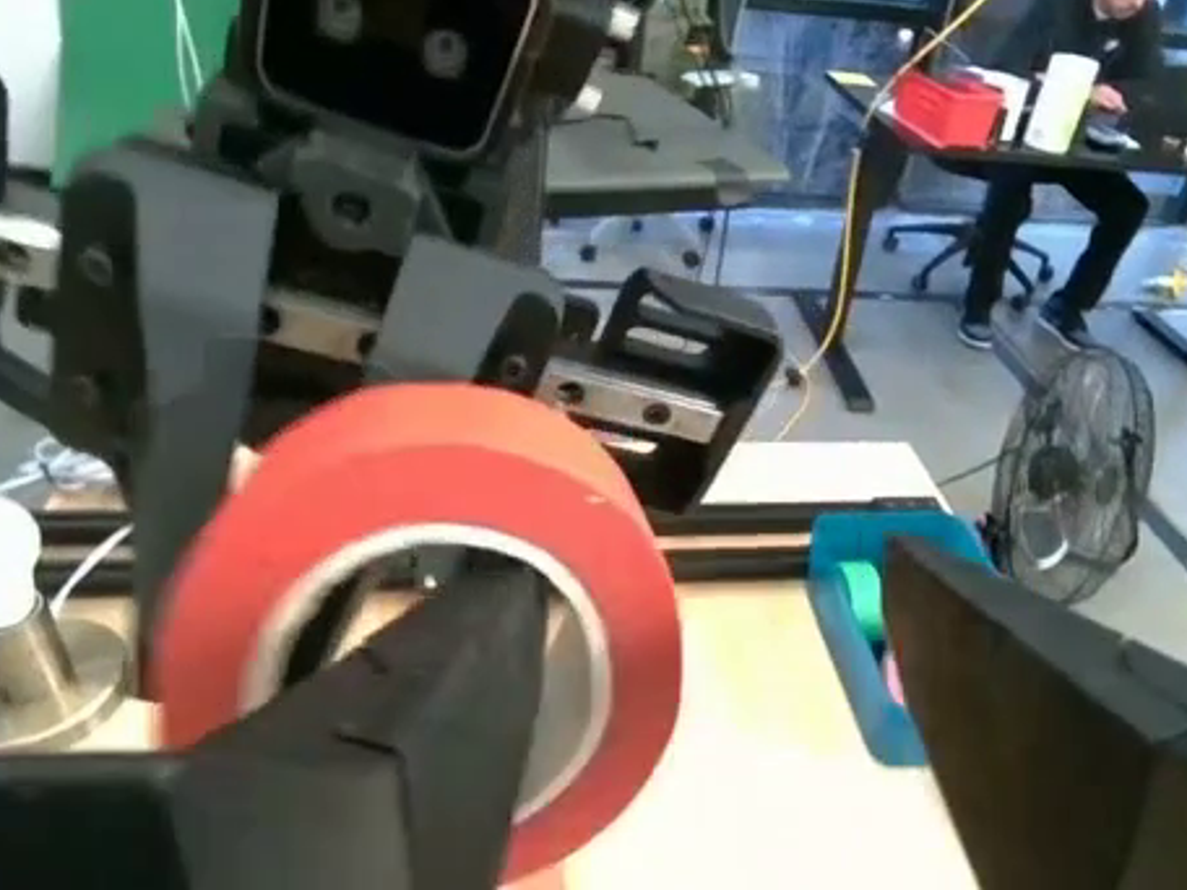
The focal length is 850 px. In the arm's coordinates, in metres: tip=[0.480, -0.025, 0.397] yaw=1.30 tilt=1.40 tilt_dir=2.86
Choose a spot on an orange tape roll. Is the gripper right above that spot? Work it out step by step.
Orange tape roll: pixel (433, 461)
Going straight down, the gripper lands: below the picture
Offset right in the picture ~ -0.035 m
Offset up in the picture ~ -0.009 m (measured parallel to the ground, though from here the point appears above the landing spot)
Picture right, in the arm's axes = (cos(yaw), sin(yaw)) = (cos(1.30), sin(1.30)) = (0.267, 0.964)
Picture up, in the arm's axes = (-sin(yaw), cos(yaw)) = (-0.964, 0.267)
Move = offset right * picture right + offset up * picture up = -0.035 * (0.267, 0.964) + (-0.009) * (-0.964, 0.267) = (-0.001, -0.036) m
New position = tip + move = (0.480, -0.025) + (-0.001, -0.036) = (0.479, -0.061) m
Length of the move = sqrt((-0.001)**2 + (-0.036)**2) = 0.036 m
Lined up (within 0.02 m)? 0.036 >= 0.02, so no
